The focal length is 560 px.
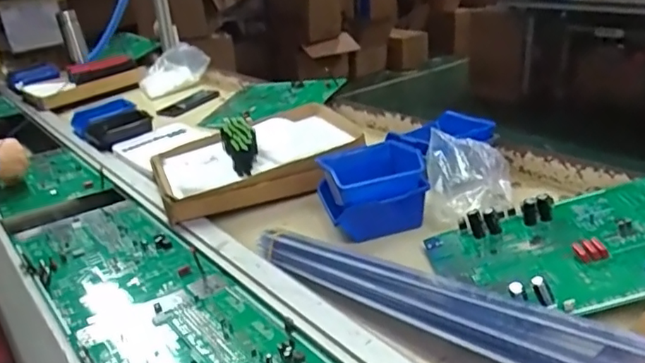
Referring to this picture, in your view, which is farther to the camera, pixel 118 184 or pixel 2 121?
pixel 2 121

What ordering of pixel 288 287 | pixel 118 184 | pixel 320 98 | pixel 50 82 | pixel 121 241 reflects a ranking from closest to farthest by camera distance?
pixel 288 287 < pixel 121 241 < pixel 118 184 < pixel 320 98 < pixel 50 82

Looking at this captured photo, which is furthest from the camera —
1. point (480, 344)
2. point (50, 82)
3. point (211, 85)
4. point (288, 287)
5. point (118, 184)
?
point (50, 82)

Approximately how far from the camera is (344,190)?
27.33 inches

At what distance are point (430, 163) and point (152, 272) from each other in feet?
1.32

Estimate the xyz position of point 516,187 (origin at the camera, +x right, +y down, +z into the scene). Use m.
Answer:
(0.284, 0.009, 0.817)

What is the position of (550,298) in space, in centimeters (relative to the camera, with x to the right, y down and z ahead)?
(21.9, 11.2, 53.6)

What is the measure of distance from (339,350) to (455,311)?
0.12 meters

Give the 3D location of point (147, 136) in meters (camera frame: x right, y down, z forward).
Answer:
(-0.401, -0.102, 1.277)

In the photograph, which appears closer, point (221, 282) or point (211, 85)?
point (221, 282)

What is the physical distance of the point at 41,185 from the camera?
108.5cm

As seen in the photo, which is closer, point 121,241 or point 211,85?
point 121,241

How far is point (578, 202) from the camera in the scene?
68.3 centimetres

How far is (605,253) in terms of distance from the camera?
0.59 meters

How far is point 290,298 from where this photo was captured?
62.3cm

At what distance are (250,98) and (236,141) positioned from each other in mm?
516

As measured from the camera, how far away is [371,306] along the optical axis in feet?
1.87

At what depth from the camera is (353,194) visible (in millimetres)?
704

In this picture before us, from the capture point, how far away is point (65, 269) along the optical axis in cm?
75.6

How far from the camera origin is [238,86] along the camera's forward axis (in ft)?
5.04

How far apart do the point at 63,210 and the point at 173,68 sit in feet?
3.07

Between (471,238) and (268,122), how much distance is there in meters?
0.53

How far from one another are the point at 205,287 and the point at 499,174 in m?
0.42
